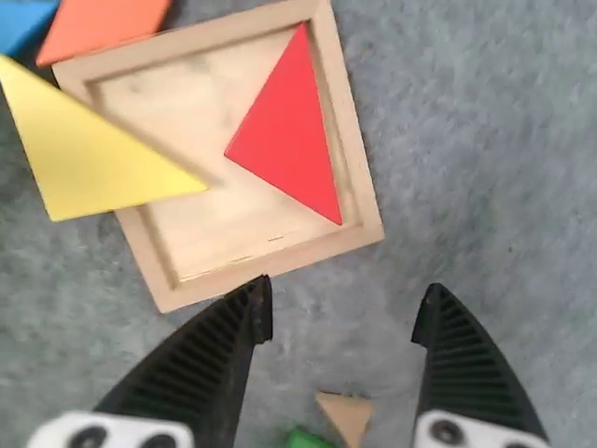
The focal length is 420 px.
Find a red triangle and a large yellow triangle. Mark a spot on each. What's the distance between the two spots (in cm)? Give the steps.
Red triangle: at (289, 140), depth: about 20.7 cm
Large yellow triangle: at (84, 154), depth: about 18.1 cm
Offset across the image: about 8.7 cm
Depth offset = 20.7 - 18.1 = 2.6 cm
Total distance = sqrt(offset across the image^2 + depth offset^2) = sqrt(8.7^2 + 2.6^2) = 9.1 cm
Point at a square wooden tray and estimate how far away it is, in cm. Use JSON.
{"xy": [344, 121], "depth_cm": 21.3}
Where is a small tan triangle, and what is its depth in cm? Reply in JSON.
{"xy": [342, 414], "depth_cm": 24.8}
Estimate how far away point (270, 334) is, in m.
0.12
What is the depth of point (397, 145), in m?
0.22
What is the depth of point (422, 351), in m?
0.25
